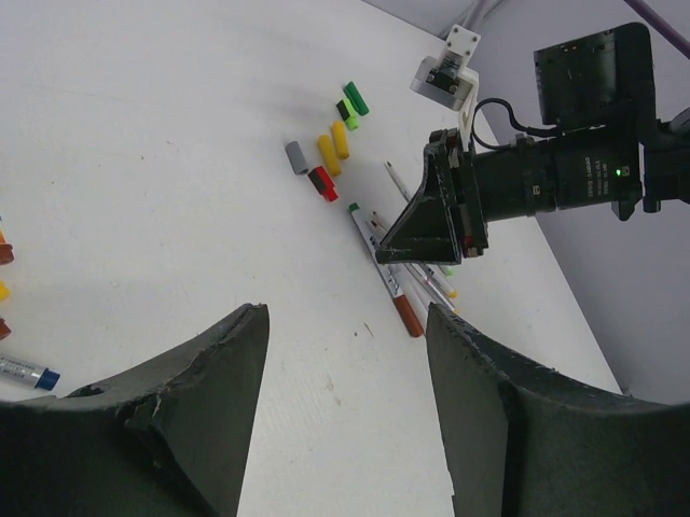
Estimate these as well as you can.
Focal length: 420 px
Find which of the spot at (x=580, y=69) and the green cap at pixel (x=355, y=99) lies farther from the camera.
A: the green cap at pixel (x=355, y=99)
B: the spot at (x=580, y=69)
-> A
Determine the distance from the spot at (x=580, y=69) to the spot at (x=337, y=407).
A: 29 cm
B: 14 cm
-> A
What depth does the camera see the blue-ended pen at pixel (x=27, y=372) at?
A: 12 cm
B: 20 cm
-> B
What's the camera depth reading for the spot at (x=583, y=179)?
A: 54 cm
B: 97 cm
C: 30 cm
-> C
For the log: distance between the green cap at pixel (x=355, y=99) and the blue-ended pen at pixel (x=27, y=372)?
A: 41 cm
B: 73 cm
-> A
